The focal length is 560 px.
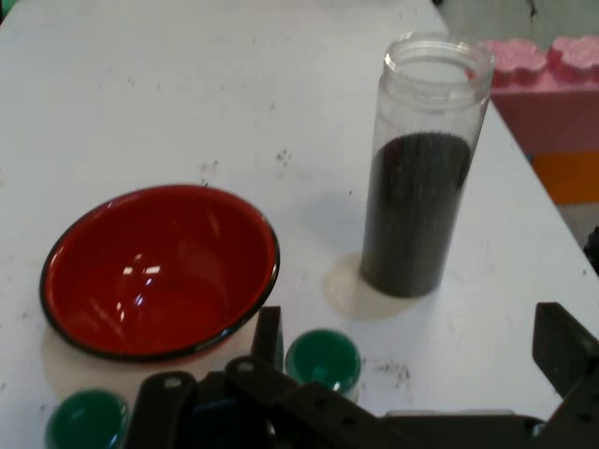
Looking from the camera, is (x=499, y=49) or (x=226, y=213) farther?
(x=499, y=49)

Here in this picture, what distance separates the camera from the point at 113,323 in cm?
40.5

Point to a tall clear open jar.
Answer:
(421,179)

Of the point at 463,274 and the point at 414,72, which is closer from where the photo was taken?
the point at 414,72

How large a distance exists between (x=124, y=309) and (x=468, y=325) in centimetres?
24.9

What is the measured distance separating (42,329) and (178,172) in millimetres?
194

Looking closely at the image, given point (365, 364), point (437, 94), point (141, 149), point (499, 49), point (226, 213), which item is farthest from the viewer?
point (499, 49)

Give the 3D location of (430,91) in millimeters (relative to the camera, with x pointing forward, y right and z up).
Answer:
(308, 71, 72)

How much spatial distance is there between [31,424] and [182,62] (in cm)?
46.7

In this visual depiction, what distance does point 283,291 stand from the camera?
1.428 feet

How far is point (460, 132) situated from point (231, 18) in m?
0.543

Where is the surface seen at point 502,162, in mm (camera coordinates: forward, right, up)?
(546, 194, 60)

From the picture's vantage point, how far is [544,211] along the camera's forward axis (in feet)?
1.621

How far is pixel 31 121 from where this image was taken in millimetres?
607

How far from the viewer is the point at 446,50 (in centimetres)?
33.9

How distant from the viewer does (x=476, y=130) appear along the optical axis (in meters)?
0.335

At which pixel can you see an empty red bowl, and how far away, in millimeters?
(160, 269), 435 millimeters

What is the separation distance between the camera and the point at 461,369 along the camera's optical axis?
38.4cm

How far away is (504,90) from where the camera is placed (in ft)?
3.647
